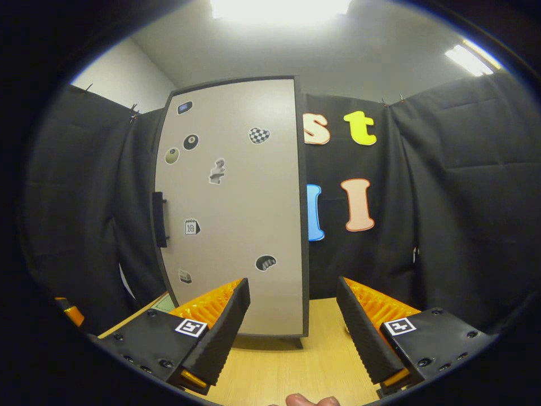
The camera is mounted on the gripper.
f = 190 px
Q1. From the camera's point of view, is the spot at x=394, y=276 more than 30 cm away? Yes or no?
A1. Yes

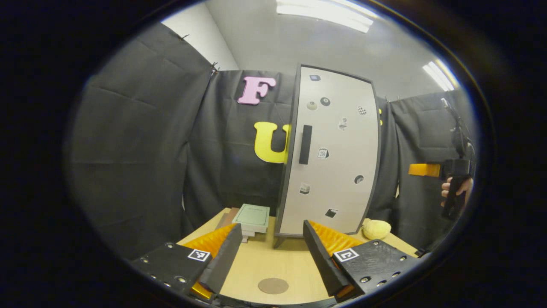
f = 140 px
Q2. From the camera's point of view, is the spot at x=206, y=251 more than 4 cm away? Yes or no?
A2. Yes

